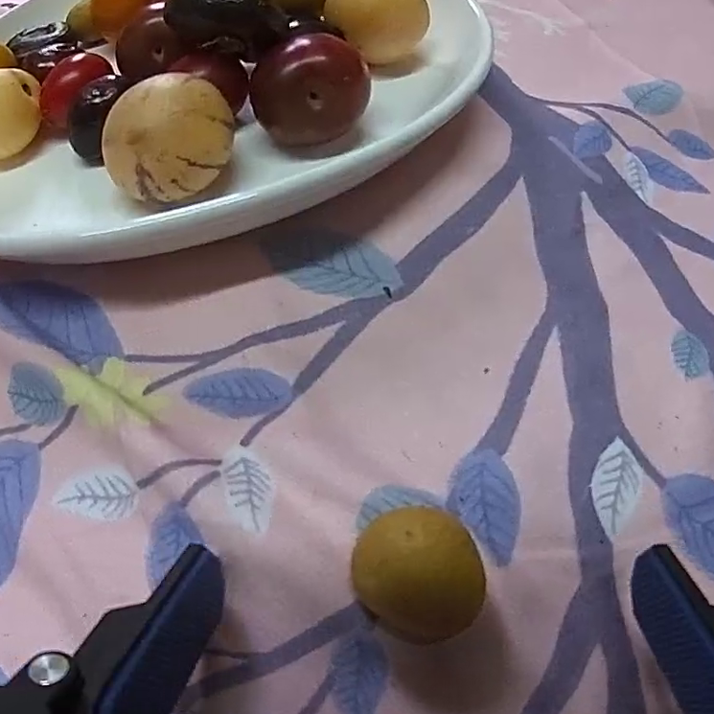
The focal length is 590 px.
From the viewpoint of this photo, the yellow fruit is 0.11 m away.
